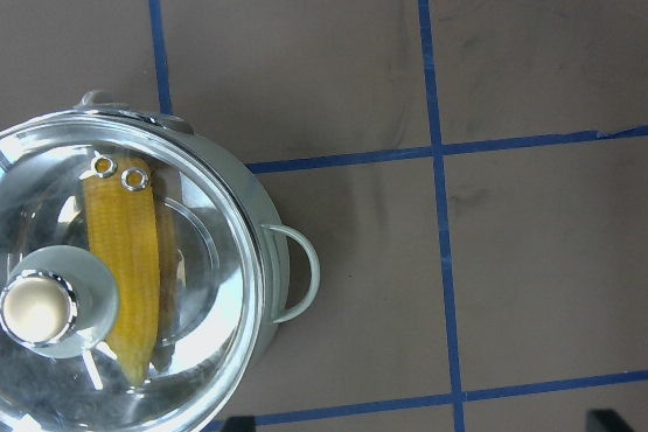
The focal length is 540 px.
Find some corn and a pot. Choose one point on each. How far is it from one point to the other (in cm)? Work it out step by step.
Corn: at (120, 215), depth ~ 40.0 cm
Pot: at (144, 244), depth ~ 41.0 cm
Offset in the image plane ~ 2.6 cm
Depth offset = 41.0 - 40.0 = 1.0 cm
Distance = sqrt(offset in the image plane**2 + depth offset**2) = sqrt(2.6**2 + 1.0**2) = 2.8 cm
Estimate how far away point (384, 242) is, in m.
0.51
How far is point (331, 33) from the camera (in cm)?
49.1
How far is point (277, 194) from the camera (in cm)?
49.9
